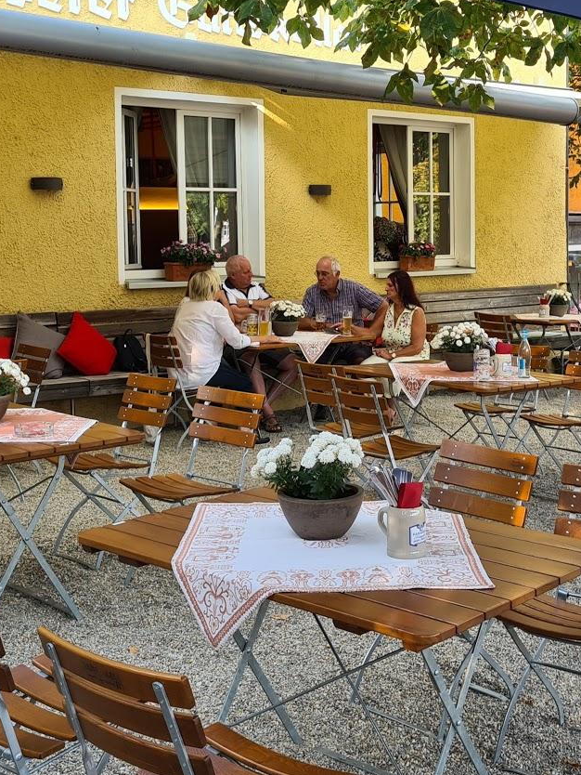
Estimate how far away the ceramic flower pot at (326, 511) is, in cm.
320.9
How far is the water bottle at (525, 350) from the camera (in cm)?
679.3
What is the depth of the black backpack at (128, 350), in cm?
933.6
